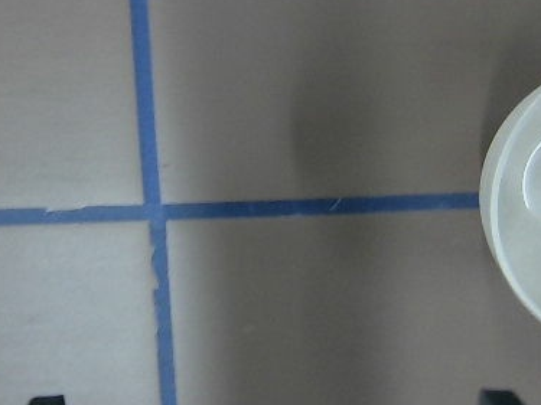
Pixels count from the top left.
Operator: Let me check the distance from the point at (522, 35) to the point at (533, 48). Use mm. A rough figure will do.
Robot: 9 mm
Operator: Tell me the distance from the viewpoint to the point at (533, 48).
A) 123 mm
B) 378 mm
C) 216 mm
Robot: B
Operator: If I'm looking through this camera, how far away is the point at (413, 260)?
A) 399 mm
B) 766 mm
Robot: A
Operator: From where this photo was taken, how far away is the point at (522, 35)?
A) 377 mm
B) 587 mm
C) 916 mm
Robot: A
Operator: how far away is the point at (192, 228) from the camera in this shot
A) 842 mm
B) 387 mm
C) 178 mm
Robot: B
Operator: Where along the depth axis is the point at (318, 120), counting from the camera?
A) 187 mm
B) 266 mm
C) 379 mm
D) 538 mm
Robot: C
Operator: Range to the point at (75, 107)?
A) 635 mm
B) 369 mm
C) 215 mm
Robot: B
